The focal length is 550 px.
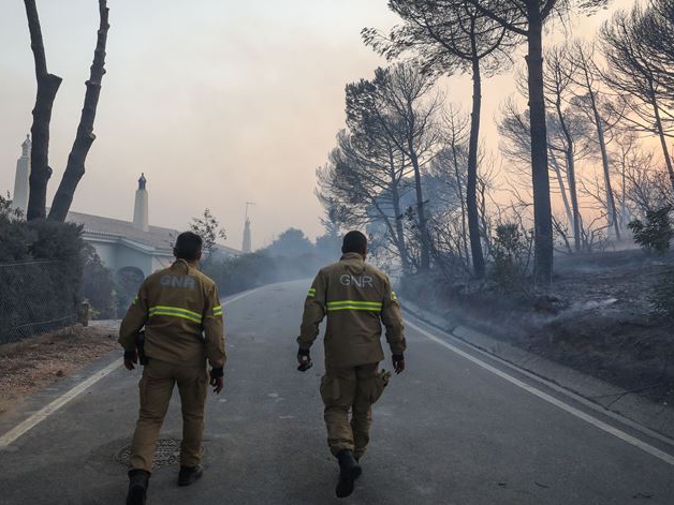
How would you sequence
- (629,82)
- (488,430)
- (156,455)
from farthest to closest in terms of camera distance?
(629,82)
(488,430)
(156,455)

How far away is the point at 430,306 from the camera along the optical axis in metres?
17.6

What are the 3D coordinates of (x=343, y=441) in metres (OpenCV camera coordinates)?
(0.05, 1.33, 3.89)

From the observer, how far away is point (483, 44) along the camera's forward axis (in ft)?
55.8

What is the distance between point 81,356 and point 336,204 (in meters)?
25.1

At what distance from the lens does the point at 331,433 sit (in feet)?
13.1

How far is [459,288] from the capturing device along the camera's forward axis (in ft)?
50.6

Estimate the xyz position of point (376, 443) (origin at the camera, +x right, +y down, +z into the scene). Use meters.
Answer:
(0.33, 1.64, 4.79)

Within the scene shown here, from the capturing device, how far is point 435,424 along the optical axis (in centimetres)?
539

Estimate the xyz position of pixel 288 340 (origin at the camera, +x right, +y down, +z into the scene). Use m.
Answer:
(-0.97, 1.73, 10.85)

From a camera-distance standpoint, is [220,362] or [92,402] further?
[92,402]

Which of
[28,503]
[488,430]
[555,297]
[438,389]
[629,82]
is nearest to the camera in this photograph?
[28,503]

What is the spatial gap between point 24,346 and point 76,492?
21.4 ft

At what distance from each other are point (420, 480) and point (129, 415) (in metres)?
3.05

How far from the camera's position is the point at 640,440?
5.04 m

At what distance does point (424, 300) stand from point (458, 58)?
310 inches

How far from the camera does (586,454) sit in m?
4.62

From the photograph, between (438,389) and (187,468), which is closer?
(187,468)

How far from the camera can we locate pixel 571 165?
24494 mm

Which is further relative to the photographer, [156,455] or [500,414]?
[500,414]

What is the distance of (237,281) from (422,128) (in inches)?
573

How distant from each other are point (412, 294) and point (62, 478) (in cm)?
1904

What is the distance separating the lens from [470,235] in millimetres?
16012
